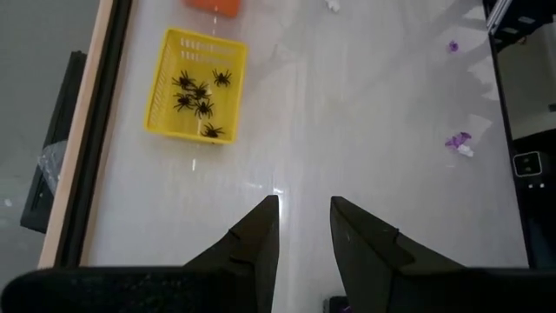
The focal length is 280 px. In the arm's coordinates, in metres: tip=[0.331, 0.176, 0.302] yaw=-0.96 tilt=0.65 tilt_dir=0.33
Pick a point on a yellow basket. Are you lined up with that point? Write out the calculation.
Yellow basket: at (197, 53)
Where the gripper would land if lowered straight down: (244, 230)
Offset right in the image ≈ -0.082 m
Offset up in the image ≈ 0.255 m
Image right, in the arm's axes = (cos(yaw), sin(yaw)) = (cos(-0.96), sin(-0.96)) = (0.574, -0.819)
Image up, in the arm's axes = (-sin(yaw), cos(yaw)) = (0.819, 0.574)
Move = offset right × image right + offset up × image up = -0.082 × (0.574, -0.819) + 0.255 × (0.819, 0.574) = (0.162, 0.214) m
Goal = tip + move = (0.331, 0.176) + (0.162, 0.214) = (0.493, 0.390) m
Distance to move = √(0.162² + 0.214²) = 0.268 m
Lined up (within 0.02 m)? 0.268 ≥ 0.02, so no
